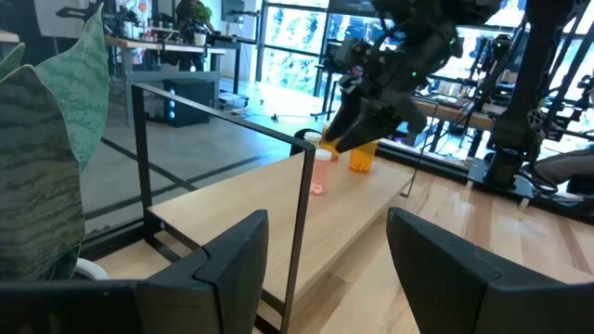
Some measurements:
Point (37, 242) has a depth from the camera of 13.0 cm.
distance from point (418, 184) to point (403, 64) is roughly 33.9 cm
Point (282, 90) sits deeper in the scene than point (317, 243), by 402.0 cm.
